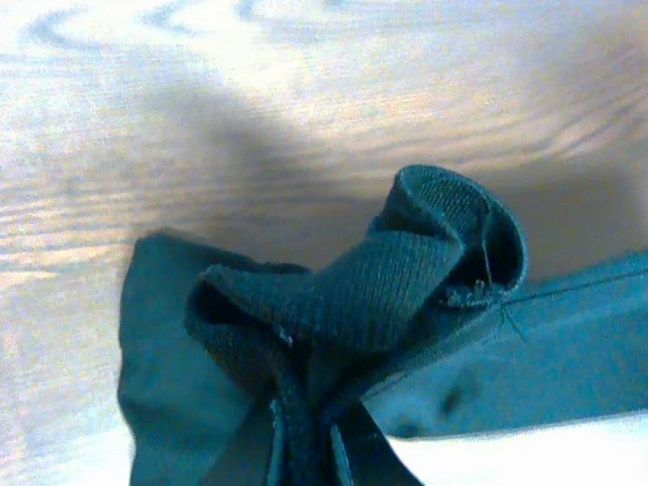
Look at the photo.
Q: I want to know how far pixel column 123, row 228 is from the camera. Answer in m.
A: 0.371 meters
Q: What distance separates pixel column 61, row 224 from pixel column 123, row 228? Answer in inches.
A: 2.0 inches
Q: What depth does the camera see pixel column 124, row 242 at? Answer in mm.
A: 368 millimeters
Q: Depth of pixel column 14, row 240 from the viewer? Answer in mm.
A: 350 millimeters
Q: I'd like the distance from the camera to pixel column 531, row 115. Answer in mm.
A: 504 millimeters
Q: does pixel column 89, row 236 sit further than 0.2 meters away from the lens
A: yes
